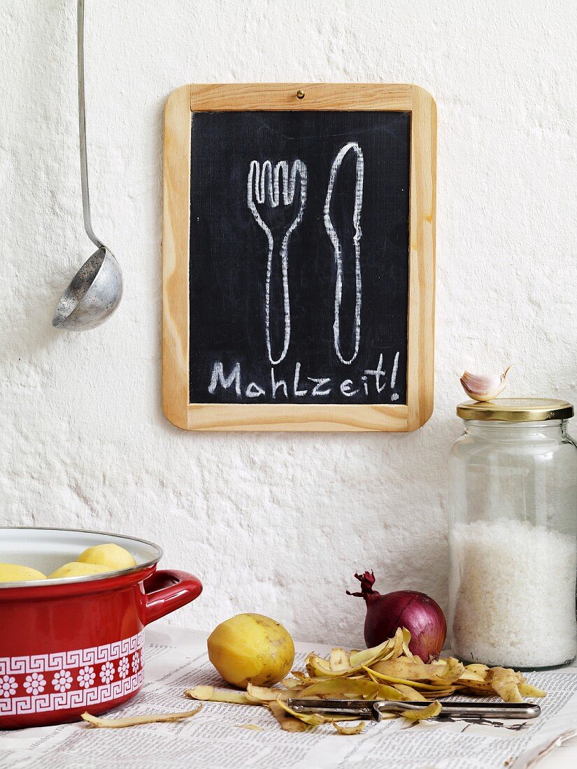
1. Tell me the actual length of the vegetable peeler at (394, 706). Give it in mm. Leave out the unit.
183
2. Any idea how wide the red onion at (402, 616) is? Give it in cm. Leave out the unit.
5.9
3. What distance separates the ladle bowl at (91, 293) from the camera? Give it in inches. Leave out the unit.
40.5
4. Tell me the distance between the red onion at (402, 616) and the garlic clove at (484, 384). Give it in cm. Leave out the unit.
20.4
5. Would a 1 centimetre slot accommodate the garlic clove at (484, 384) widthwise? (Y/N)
N
